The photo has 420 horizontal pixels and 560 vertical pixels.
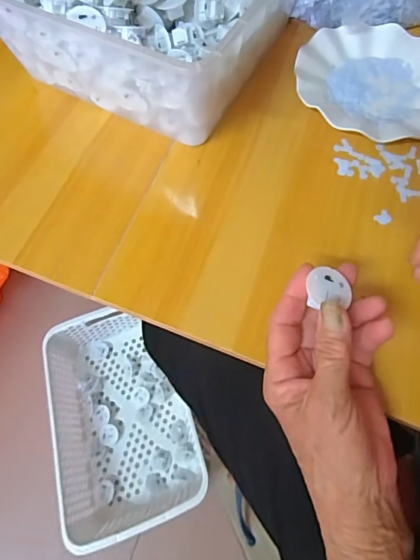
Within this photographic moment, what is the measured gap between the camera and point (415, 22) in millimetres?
467

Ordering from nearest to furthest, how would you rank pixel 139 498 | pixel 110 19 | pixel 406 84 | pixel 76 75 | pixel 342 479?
pixel 342 479 < pixel 110 19 < pixel 76 75 < pixel 406 84 < pixel 139 498

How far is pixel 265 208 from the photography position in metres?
0.407

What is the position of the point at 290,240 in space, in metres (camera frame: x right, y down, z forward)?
(0.076, -0.044, 0.396)

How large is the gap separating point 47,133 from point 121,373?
516 millimetres

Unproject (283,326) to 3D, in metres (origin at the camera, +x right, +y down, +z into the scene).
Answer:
(0.053, 0.025, 0.317)

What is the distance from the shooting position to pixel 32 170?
0.442m

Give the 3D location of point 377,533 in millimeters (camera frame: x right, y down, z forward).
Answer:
(96, 133, 290)

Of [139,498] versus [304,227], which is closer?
[304,227]

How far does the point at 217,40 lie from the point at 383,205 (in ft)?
0.743

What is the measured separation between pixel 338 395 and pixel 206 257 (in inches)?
6.50

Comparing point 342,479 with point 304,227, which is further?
point 304,227

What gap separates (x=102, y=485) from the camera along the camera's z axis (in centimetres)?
80.7

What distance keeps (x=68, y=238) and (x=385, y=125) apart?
351mm

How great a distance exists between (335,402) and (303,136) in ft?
0.895

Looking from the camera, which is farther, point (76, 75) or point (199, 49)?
point (76, 75)

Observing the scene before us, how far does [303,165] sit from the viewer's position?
0.420m

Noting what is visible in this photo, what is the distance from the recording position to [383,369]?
363 millimetres

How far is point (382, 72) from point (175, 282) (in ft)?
1.147

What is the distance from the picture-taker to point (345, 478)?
28.3 centimetres

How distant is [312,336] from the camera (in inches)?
13.06

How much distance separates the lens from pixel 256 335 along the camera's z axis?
373 mm

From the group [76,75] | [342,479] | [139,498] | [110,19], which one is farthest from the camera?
[139,498]
